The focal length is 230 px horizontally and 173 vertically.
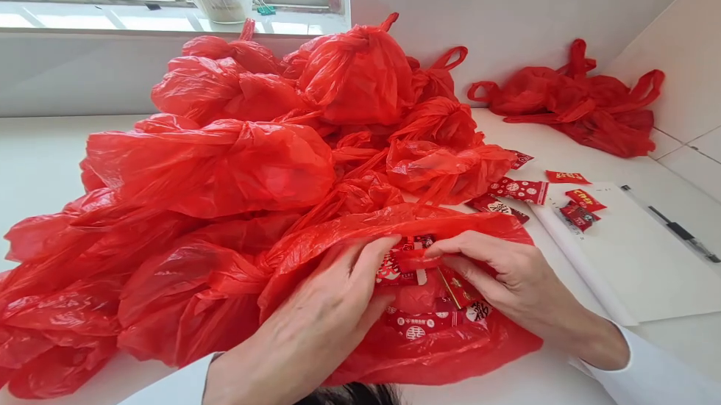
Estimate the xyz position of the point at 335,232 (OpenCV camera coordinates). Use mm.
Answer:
(-19, 31, 194)

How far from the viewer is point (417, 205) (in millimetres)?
265

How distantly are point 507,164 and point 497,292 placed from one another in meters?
0.218

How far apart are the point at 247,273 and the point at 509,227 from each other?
23.4cm

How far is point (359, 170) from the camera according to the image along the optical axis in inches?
11.13

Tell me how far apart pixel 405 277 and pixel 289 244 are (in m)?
0.125

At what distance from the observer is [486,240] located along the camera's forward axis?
183 mm

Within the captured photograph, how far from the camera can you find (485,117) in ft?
1.506

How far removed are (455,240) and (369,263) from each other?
7.4 centimetres

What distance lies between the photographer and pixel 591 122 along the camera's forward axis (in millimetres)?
372

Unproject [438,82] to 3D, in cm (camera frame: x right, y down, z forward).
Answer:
(12.4, -25.4, 33.4)

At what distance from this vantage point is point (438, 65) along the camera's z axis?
34.7 centimetres

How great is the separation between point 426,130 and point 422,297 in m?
0.275

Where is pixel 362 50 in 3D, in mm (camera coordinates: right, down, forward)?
(1, -222, 230)

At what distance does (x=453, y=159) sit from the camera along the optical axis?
0.817 ft

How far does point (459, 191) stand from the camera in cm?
29.8

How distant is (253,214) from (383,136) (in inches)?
8.38

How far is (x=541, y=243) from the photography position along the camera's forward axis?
0.912ft
